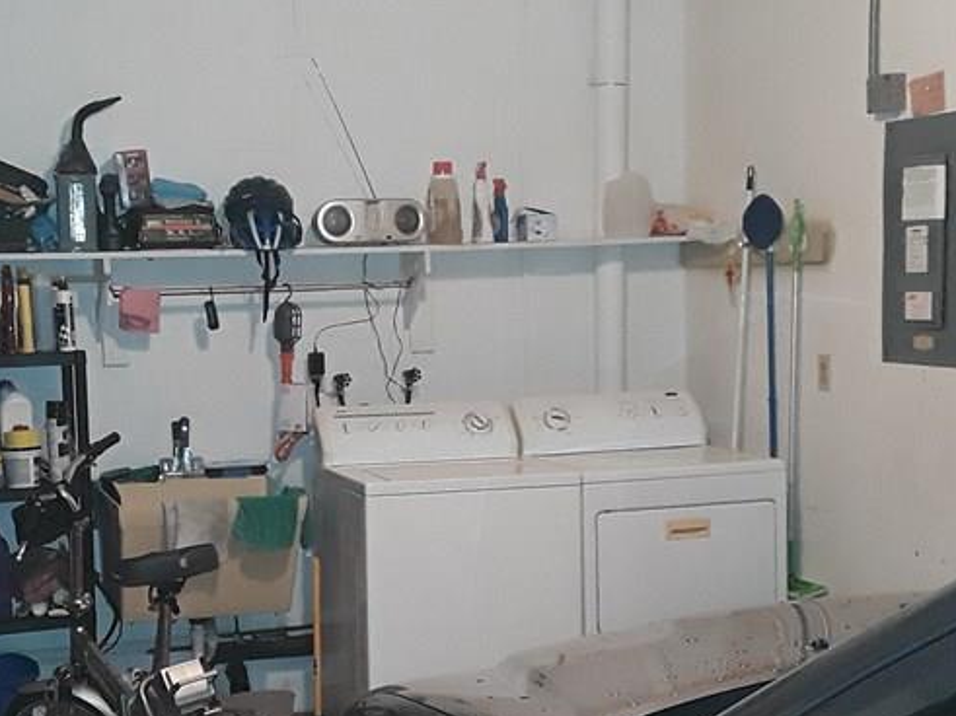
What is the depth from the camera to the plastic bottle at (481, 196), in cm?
535.9
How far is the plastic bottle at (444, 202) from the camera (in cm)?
531.3
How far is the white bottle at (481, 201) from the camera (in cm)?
535.9
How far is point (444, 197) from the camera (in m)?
5.26
